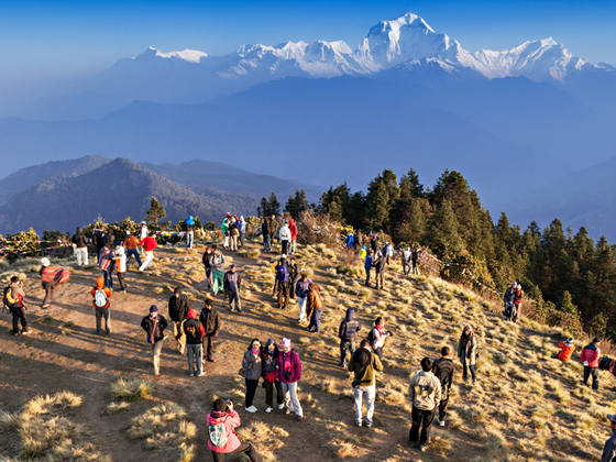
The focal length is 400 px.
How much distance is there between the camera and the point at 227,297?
16.3m

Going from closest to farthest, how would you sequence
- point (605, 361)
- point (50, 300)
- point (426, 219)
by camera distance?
point (605, 361), point (50, 300), point (426, 219)

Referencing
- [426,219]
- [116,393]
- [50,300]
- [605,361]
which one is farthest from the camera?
[426,219]

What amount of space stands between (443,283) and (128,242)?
667 inches

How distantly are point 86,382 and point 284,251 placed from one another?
11821 millimetres

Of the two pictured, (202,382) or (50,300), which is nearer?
(202,382)

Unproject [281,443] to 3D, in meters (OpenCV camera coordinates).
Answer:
(-0.54, 4.52, 8.53)

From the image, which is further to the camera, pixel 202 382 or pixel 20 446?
pixel 202 382

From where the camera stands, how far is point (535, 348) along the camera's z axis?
15.9 metres

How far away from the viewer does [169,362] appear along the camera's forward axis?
39.0 ft

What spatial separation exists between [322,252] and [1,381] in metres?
17.2

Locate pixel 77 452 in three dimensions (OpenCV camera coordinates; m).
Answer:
(-4.39, 4.26, 8.04)

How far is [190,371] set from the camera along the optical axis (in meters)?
11.0

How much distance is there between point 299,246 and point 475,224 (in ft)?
100

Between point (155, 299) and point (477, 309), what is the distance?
14994 millimetres

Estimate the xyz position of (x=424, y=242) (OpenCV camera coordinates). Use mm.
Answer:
(11591, 1158, 38704)

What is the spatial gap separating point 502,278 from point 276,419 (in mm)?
35953

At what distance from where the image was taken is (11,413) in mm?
9607

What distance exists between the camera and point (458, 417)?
9.92m

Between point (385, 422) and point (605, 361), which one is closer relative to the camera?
point (385, 422)

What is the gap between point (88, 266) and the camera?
19533 mm

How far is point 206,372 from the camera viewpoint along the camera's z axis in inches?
446

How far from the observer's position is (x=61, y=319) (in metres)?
14.3
